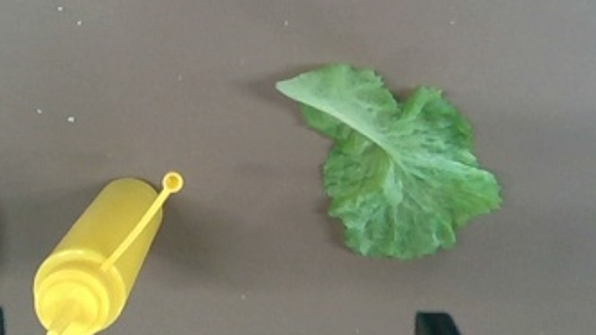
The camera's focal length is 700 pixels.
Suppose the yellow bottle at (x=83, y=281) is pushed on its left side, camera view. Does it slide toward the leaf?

yes

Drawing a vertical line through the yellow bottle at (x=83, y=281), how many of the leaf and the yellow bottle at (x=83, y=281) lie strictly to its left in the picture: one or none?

none

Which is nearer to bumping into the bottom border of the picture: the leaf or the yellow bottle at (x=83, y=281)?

the yellow bottle

